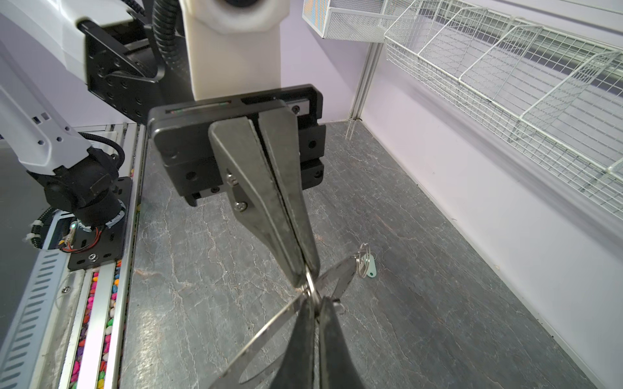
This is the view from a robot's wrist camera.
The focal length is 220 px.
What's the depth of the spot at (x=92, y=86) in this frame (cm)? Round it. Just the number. 16
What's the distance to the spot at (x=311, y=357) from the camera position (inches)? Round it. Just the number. 3
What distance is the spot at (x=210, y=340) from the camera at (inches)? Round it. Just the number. 13
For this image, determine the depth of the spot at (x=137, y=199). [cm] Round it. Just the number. 48
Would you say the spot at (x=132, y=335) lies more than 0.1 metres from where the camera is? Yes
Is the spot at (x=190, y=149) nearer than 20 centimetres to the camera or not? Yes
